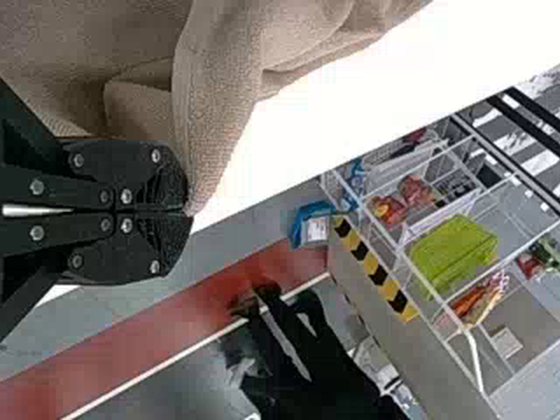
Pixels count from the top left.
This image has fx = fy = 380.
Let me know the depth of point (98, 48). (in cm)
29.3 centimeters from the camera.
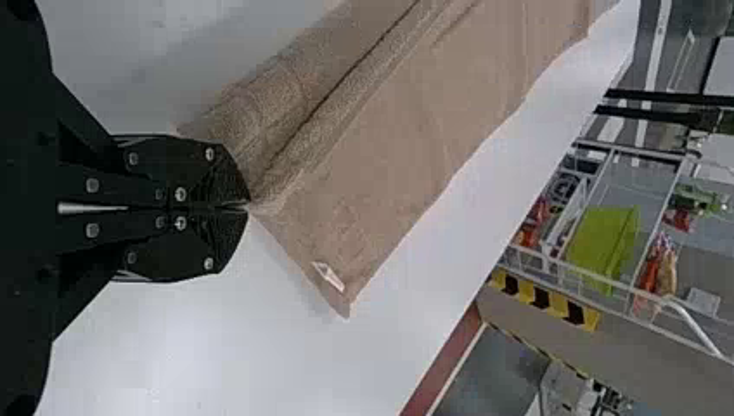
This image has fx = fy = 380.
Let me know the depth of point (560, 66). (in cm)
59.8 centimeters from the camera.
